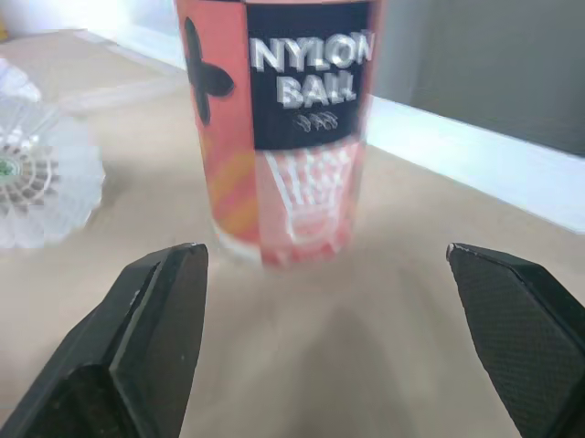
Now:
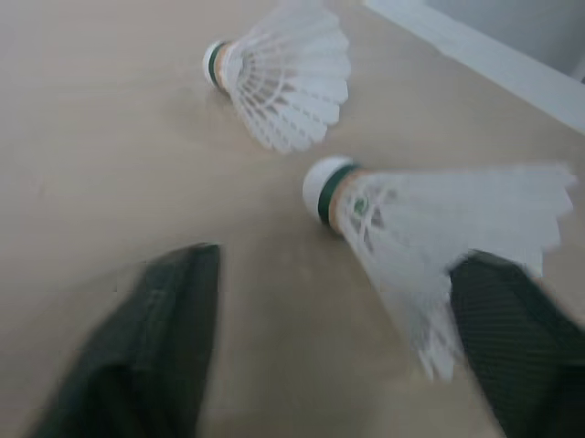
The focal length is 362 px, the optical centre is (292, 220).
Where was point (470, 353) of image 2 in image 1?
on the gripper
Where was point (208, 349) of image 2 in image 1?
on the gripper
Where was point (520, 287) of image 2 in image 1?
on the gripper
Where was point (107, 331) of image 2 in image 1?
on the gripper
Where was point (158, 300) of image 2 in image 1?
on the gripper
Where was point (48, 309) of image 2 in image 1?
out of view
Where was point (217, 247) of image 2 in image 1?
on the gripper
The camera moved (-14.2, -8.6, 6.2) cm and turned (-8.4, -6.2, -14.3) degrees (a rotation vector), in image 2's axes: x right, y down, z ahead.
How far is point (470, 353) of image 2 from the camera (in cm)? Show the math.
In image 1: it moves with the camera, so can't triangulate
Estimated depth ~ 7.9 cm
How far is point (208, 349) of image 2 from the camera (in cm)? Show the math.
In image 1: it moves with the camera, so can't triangulate
Estimated depth ~ 7.5 cm
